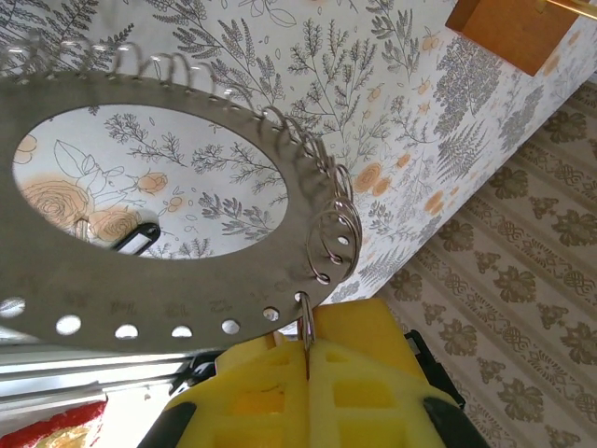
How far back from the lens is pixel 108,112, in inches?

7 inches.

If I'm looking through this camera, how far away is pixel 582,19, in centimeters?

46 centimeters.

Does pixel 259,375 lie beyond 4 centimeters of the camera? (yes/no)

Yes.

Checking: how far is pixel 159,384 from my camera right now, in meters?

0.43 meters.

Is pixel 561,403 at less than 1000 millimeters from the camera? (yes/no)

Yes.

